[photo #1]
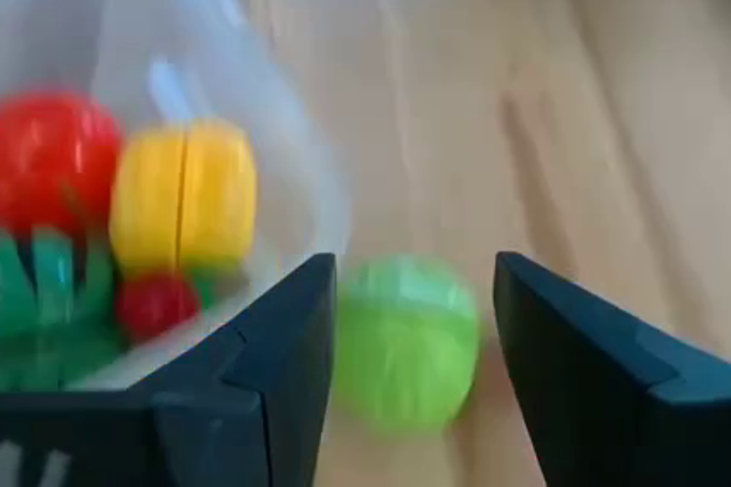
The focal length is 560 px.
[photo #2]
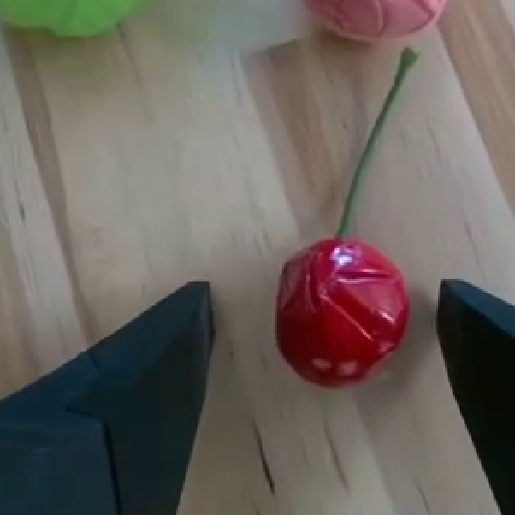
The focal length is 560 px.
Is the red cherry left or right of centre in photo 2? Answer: right
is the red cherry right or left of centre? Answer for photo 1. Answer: left
